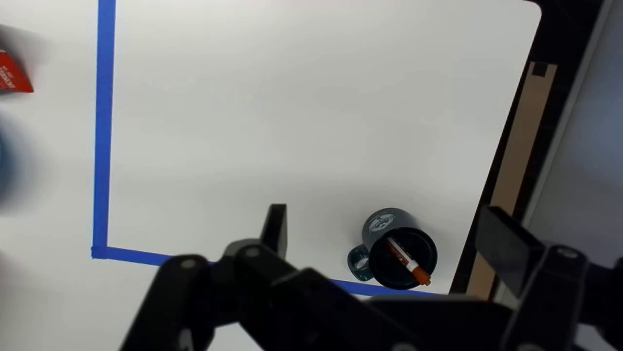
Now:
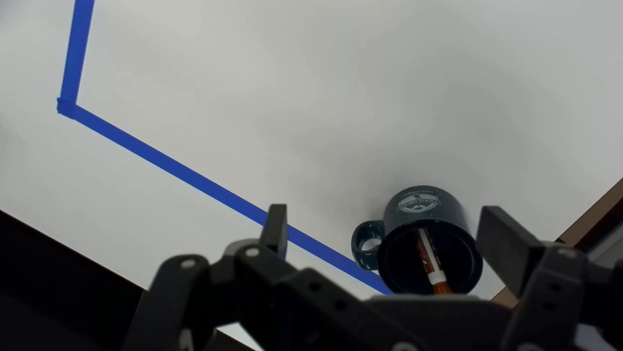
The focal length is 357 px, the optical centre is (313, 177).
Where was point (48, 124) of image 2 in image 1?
[85, 270]
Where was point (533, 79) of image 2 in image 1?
[416, 122]
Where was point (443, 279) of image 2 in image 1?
[416, 265]
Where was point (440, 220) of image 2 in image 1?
[399, 227]
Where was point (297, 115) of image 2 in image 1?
[279, 194]
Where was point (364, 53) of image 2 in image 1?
[310, 140]
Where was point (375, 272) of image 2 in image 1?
[373, 280]
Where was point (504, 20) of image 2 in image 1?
[386, 96]
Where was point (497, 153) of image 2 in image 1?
[416, 172]
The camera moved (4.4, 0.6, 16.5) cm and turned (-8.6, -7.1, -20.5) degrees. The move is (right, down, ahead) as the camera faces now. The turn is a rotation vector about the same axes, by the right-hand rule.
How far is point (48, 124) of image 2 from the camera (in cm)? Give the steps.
Same point in image 1: (85, 270)
Lens distortion: small
Corrected for the turn = (85, 270) rotated by (8.6, 7.1, 20.5) degrees = (137, 140)
Shift in x = 137 - 48 = 89 px
Pixels from centre = 137 - 313 = -176 px
Depth = (focal length × move right - pixels from centre × move ahead) / shift = (357 × 4.4 - (-176) × 16.5) / 89 = (1570.8 - (-2904)) / 89 = 4474.8 / 89 = 50.3 cm
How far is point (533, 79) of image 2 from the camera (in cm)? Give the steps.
Same point in image 1: (416, 122)
Lens distortion: small
Corrected for the turn = (416, 122) rotated by (8.6, 7.1, 20.5) degrees = (493, 114)
Shift in x = 493 - 533 = -40 px
Pixels from centre = 493 - 313 = 180 px
Depth = (focal length × move right - pixels from centre × move ahead) / shift = (357 × 4.4 - 180 × 16.5) / (-40) = (1570.8 - 2970) / (-40) = -1399.2 / (-40) = 35.0 cm
